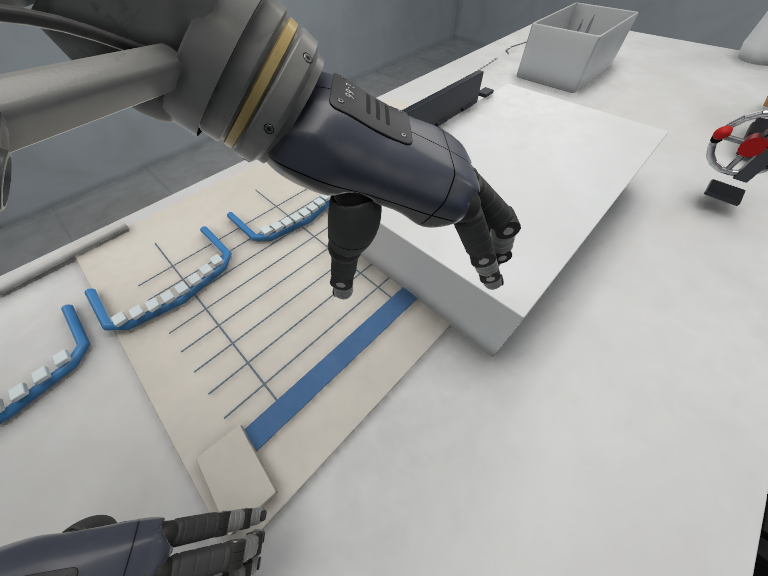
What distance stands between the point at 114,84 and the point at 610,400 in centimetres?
55.4

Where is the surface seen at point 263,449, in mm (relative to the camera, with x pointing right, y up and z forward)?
(-159, -213, 372)

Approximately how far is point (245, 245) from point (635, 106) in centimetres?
123.0

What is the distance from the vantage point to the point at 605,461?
361 millimetres

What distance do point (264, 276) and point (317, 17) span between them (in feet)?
9.501

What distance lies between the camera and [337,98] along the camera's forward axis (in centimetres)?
11.7

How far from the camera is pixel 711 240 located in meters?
0.569

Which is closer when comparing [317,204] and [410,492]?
[410,492]

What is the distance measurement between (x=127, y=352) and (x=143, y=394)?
0.083 meters

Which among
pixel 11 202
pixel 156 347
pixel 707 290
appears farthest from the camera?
pixel 11 202

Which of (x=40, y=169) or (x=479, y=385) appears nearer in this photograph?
(x=479, y=385)

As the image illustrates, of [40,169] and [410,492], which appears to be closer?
[410,492]

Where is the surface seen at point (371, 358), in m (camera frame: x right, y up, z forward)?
(-0.019, -0.110, 0.439)

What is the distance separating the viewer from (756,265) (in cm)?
53.1

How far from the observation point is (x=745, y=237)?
57.1 cm

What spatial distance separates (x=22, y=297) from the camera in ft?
1.728

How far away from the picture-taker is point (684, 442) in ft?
1.216

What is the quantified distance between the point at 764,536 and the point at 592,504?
43.3 cm

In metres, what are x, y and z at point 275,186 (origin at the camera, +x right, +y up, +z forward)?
(-0.266, 0.249, 0.692)

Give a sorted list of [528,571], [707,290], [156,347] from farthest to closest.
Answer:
1. [707,290]
2. [156,347]
3. [528,571]

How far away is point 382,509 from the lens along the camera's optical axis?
13.32 inches

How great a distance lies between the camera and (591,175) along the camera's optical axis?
1.598 feet

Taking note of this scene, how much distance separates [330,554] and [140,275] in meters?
0.568
